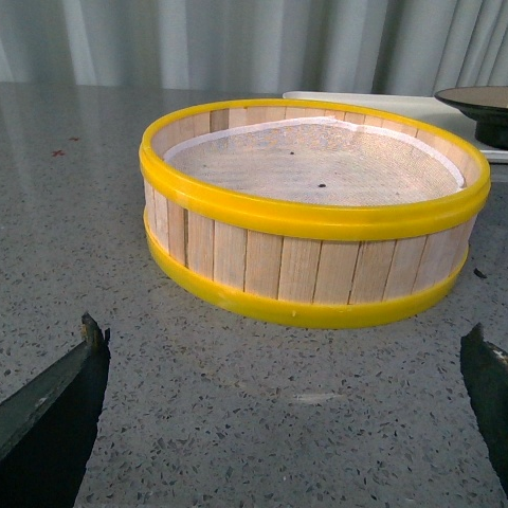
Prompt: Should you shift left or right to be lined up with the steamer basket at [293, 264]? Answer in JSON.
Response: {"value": "right"}

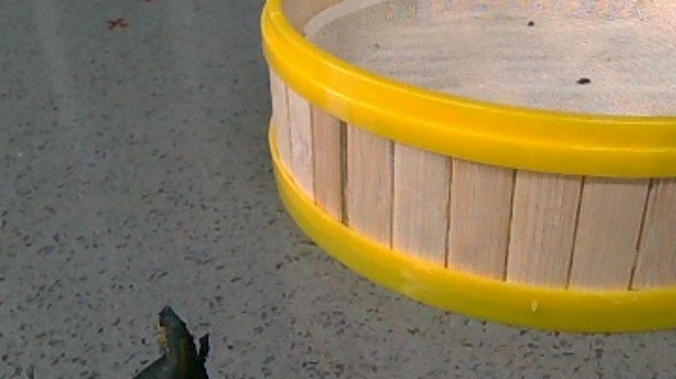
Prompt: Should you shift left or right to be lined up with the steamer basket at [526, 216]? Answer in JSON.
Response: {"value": "right"}

